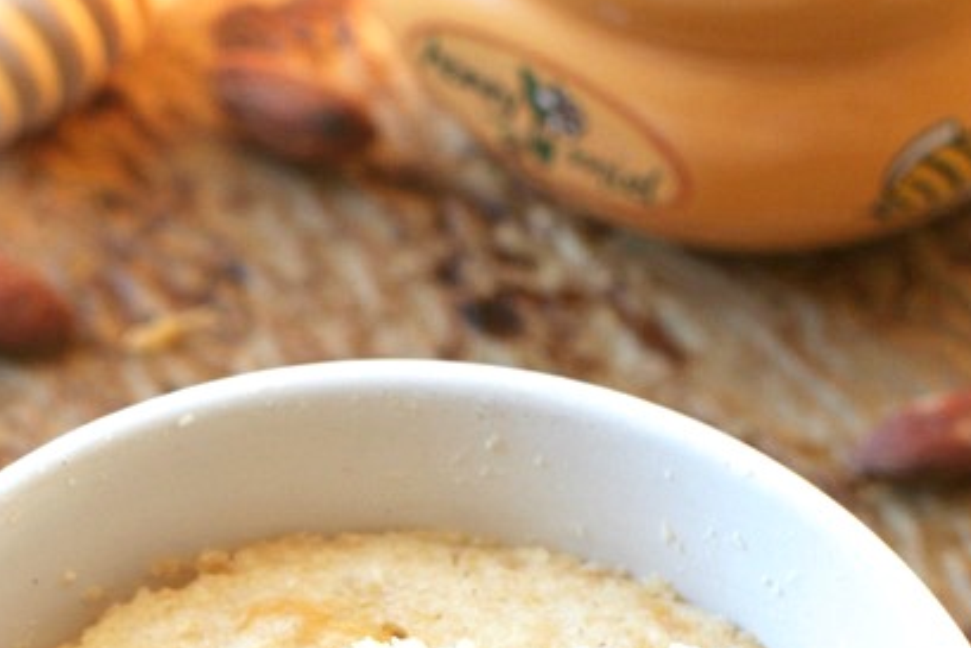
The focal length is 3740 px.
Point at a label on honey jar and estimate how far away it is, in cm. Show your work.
Position in the image: (549, 124)
Edge pixels: (411, 34), (670, 202)
Span in pixels = sqrt((670 - 411)**2 + (202 - 34)**2) = 309 px
Physical span ~ 3.2 cm
Depth = focal length * physical span / span in pixels = 3740 * 3.2 / 309 = 38.7 cm
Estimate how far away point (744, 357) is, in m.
0.389
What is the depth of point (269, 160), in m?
0.409
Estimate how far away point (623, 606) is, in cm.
31.2
